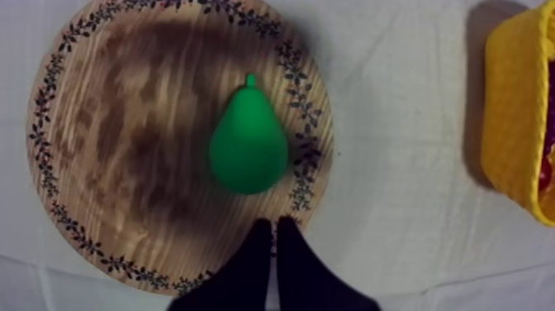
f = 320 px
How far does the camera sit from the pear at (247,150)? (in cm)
The camera sees the pear at (247,150) at a depth of 22.6 centimeters.
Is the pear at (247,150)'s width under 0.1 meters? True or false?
True
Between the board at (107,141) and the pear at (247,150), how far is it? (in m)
In the real scene, the pear at (247,150) and the board at (107,141) are separated by 0.143 meters, point to point.
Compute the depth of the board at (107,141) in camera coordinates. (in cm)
In this image, the depth of the board at (107,141) is roughly 26.4 centimeters.
